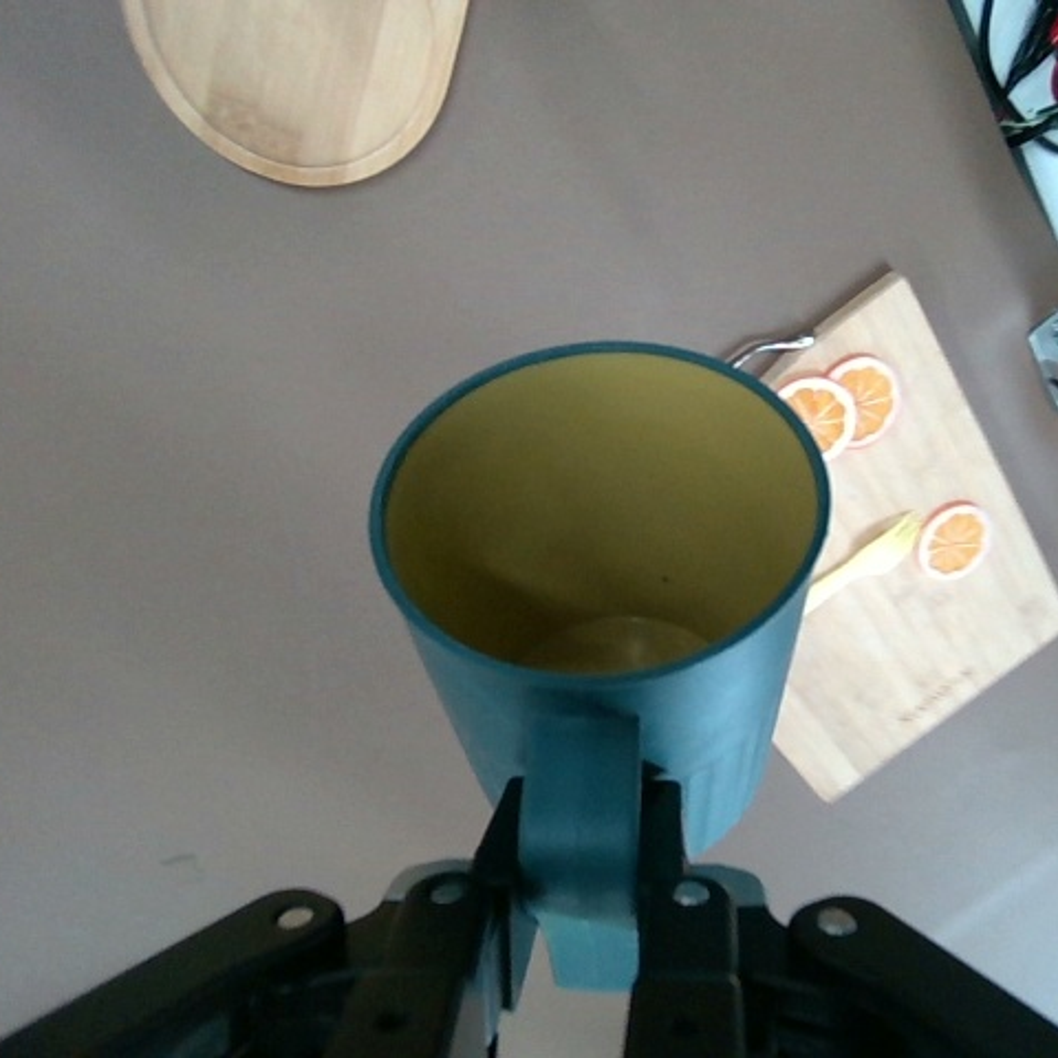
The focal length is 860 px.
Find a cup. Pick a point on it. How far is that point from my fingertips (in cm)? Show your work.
Where the fingertips would meet: at (590, 861), depth ≈ 16.4 cm
Cup: at (600, 519), depth ≈ 19.9 cm
Ahead = object depth − fingertip depth = 19.9 − 16.4 = 3.5 cm
Right of the fingertips ≈ 0.0 cm
Down from the fingertips ≈ -6.7 cm
Distance = √(ahead² + right² + down²) = √(3.5² + 0.0² + (-6.7)²) = 7.6 cm
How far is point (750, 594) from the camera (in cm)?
19.8
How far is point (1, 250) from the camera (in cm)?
39.0
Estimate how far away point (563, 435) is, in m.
0.18
